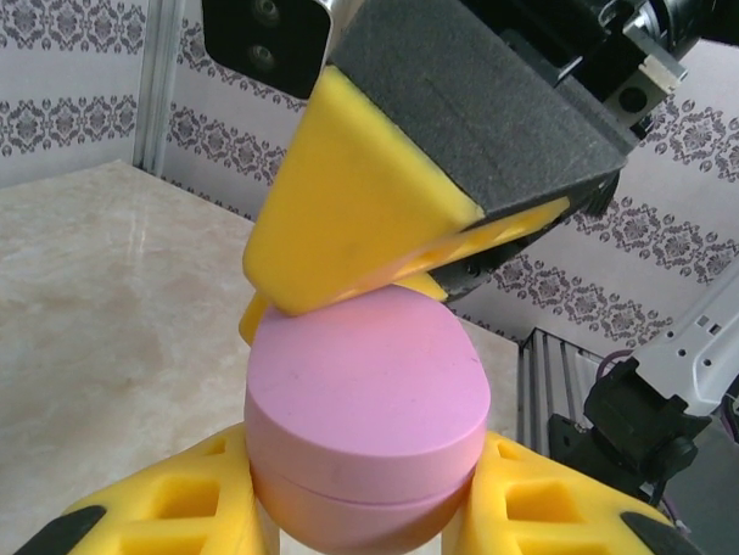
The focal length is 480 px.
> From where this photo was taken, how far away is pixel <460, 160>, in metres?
0.077 metres
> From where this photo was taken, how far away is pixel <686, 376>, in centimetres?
38.6 centimetres
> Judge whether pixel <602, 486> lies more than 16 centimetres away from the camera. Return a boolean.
false
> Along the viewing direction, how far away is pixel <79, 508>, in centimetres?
6.1 centimetres
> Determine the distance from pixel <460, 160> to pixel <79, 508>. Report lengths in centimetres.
7.4 centimetres
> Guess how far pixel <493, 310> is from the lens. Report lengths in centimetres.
77.5 centimetres
